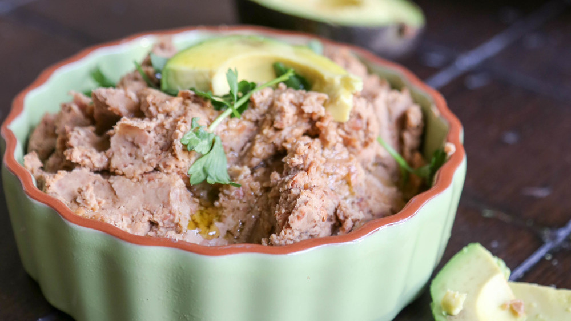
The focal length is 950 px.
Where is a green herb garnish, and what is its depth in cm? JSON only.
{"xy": [212, 141], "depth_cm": 29.0}
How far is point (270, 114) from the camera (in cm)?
30.0
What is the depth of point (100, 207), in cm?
28.1
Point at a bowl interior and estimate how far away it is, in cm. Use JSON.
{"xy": [183, 39], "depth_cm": 36.6}
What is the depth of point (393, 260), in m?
0.28
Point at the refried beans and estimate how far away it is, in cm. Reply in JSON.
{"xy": [261, 154], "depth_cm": 29.6}
